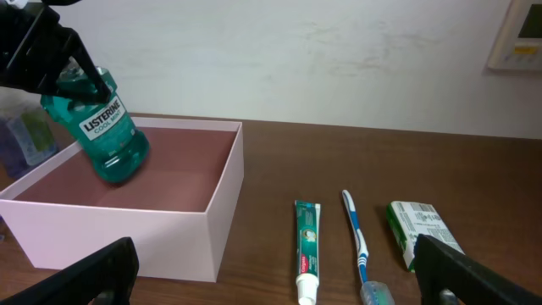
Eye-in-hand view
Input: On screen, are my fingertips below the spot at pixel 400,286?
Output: No
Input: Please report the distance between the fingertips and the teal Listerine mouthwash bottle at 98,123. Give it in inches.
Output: About 11.9 in
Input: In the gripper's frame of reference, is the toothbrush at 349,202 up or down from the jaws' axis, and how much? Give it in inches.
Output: Down 5.7 in
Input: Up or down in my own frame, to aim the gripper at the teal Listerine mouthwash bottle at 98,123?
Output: Down
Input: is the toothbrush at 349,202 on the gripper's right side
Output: Yes
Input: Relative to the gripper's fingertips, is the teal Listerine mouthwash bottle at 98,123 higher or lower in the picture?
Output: Higher
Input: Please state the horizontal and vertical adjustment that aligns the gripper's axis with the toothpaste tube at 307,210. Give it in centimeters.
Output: Right 4.8 cm, down 14.2 cm
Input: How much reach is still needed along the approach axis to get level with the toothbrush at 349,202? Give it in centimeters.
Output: About 23.6 cm
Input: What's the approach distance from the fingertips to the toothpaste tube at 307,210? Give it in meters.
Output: About 0.215 m
